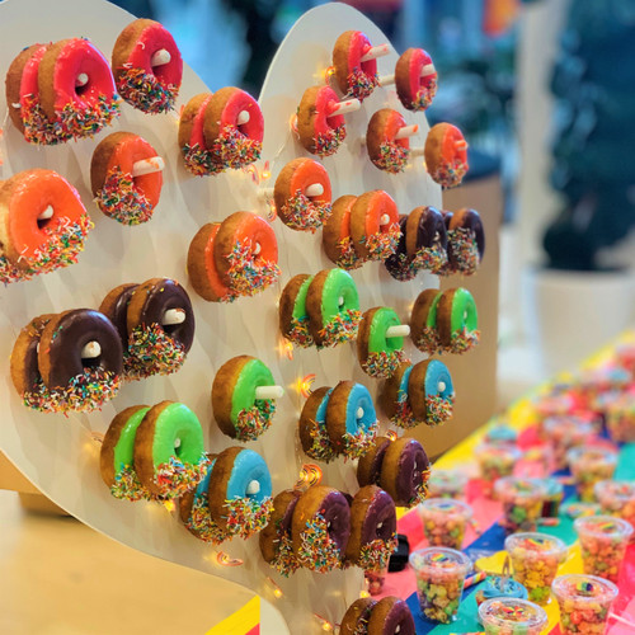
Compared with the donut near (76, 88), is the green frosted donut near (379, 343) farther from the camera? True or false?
True.
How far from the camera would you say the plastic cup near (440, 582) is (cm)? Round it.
155 centimeters.
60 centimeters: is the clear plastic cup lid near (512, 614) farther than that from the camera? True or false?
True.
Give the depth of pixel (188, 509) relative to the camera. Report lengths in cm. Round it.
131 centimeters.
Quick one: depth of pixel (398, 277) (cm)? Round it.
156 centimeters.
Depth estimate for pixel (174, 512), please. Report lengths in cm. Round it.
131 centimeters.
